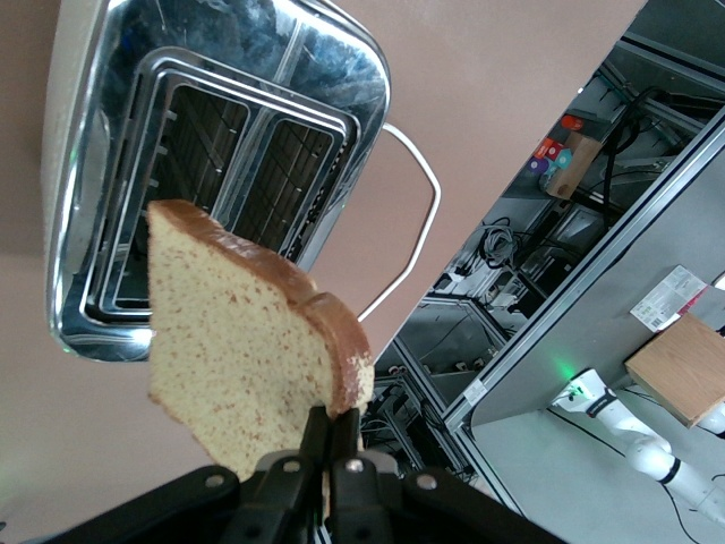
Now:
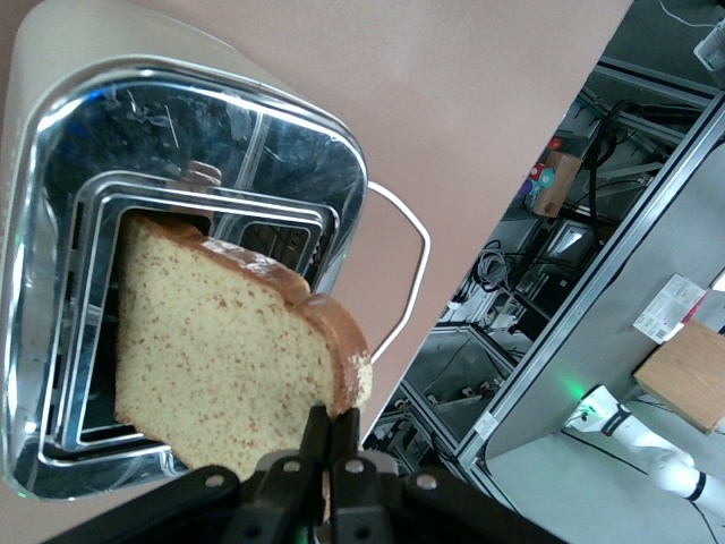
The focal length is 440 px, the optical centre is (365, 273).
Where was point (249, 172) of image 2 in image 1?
[288, 68]
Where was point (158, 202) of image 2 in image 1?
[205, 84]
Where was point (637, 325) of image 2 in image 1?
[634, 312]
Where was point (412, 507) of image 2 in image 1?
on the gripper
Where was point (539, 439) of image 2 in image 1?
[526, 413]
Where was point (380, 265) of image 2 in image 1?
[390, 212]
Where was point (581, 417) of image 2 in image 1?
[568, 397]
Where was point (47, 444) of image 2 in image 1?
[87, 304]
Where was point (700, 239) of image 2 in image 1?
[708, 233]
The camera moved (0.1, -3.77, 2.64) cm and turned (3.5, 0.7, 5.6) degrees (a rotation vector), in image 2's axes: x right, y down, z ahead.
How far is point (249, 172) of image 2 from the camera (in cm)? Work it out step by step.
In image 1: (288, 68)
Lens distortion: small
With the camera's turn undone = (288, 68) rotated by (-3.5, -0.7, -5.6) degrees = (267, 108)
Parallax in y = 108 - 172 = -64 px
Pixels from centre = 108 - 273 = -165 px
Depth = (focal length * move down - pixels from centre * move ahead) / parallax = (440 * (-3.77) - (-165) * 2.64) / (-64) = (-1658.8 - (-435.6)) / (-64) = -1223.2 / (-64) = 19.1 cm
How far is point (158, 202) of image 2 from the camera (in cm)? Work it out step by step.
In image 1: (205, 84)
Lens distortion: small
With the camera's turn undone = (205, 84) rotated by (-3.5, -0.7, -5.6) degrees = (187, 131)
Parallax in y = 131 - 202 = -71 px
Pixels from centre = 131 - 273 = -142 px
Depth = (focal length * move down - pixels from centre * move ahead) / parallax = (440 * (-3.77) - (-142) * 2.64) / (-71) = (-1658.8 - (-374.88)) / (-71) = -1283.92 / (-71) = 18.1 cm
